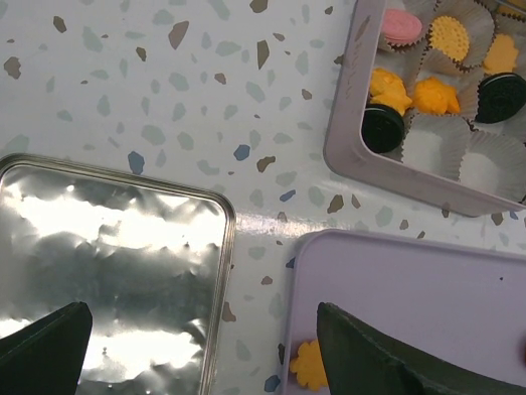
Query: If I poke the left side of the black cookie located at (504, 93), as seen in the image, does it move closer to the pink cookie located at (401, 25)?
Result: No
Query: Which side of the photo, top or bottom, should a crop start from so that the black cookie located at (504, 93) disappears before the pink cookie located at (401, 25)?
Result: Bottom
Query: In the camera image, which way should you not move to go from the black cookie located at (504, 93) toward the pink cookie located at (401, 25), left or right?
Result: Right
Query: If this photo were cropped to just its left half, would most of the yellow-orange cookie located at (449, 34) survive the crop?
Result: No
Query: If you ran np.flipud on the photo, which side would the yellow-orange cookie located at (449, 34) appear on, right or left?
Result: Right
